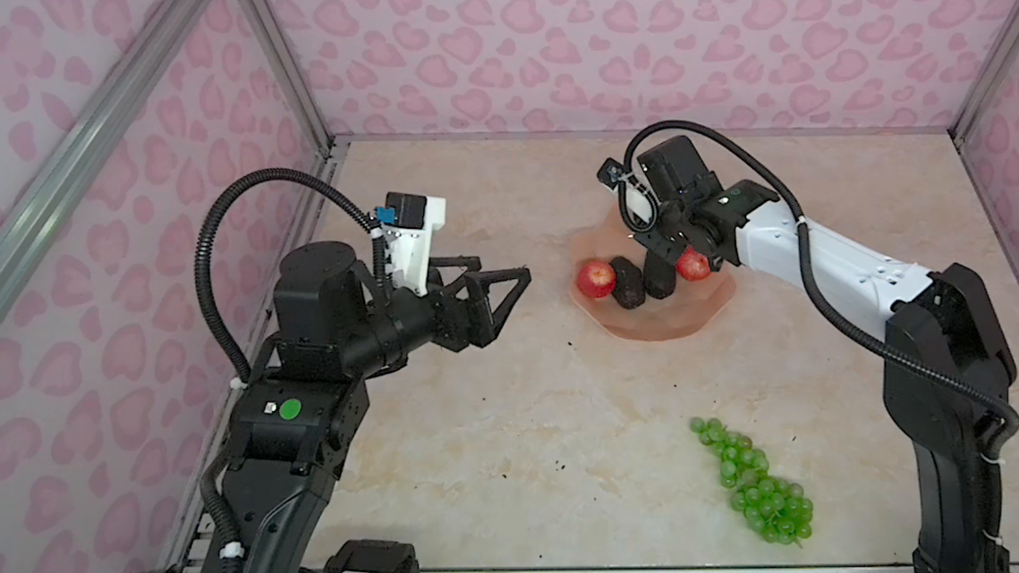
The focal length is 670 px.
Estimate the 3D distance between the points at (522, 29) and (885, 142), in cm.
68.4
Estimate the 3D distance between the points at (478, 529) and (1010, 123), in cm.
104.5
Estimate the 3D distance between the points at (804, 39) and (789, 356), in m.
0.523
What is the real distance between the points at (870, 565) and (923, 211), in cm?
57.9
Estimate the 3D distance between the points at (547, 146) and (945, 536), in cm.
84.9
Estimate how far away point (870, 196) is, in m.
1.151
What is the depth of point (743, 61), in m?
1.148
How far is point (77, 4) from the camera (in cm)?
72.2
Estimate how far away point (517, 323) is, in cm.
99.7
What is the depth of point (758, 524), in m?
0.784
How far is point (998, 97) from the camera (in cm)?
116.4
